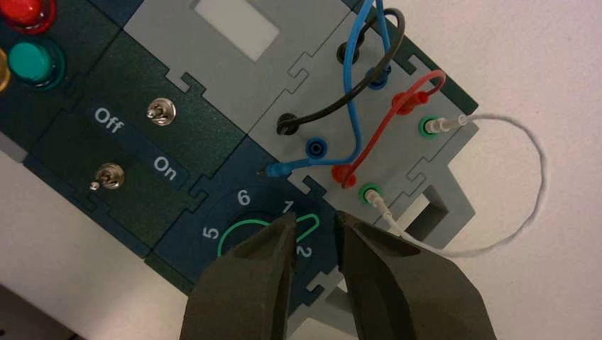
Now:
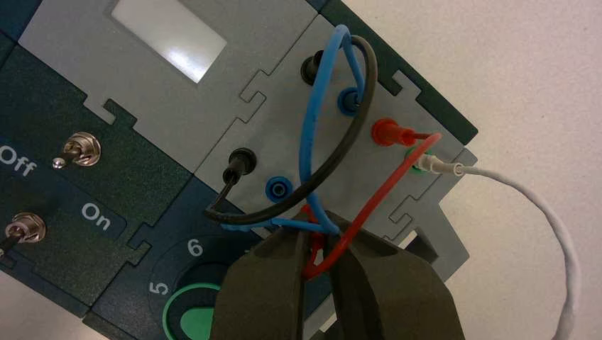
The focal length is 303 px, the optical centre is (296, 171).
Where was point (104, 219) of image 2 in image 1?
[171, 171]
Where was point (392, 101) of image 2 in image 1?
[408, 79]
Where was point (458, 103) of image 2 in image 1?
hidden
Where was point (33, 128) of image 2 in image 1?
[125, 94]
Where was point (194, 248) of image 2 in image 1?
[243, 198]
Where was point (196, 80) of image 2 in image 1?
[255, 59]
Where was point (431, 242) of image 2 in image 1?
[442, 198]
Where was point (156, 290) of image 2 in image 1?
[208, 235]
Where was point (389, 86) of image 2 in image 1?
[406, 67]
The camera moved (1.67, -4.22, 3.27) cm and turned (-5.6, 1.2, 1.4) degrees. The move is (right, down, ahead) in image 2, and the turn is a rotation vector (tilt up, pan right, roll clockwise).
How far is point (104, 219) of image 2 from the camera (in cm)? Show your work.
In image 1: (171, 171)
Lens distortion: small
Without the rotation = (171, 171) rotated by (5.6, -1.2, -1.4) degrees = (163, 144)
Parallax in y = 144 − 219 = -75 px
Pixels from centre = 144 − 171 = -27 px
Depth = (focal length × move down − pixels from centre × move ahead) / parallax = (303 × (-4.22) − (-27) × 3.27) / (-75) = (-1278.66 − (-88.29)) / (-75) = -1190.37 / (-75) = 15.9 cm
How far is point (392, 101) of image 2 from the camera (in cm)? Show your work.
In image 1: (408, 79)
Lens distortion: small
Without the rotation = (408, 79) rotated by (5.6, -1.2, -1.4) degrees = (402, 44)
Parallax in y = 44 − 101 = -57 px
Pixels from centre = 44 − 171 = -127 px
Depth = (focal length × move down − pixels from centre × move ahead) / parallax = (303 × (-4.22) − (-127) × 3.27) / (-57) = (-1278.66 − (-415.29)) / (-57) = -863.37 / (-57) = 15.1 cm
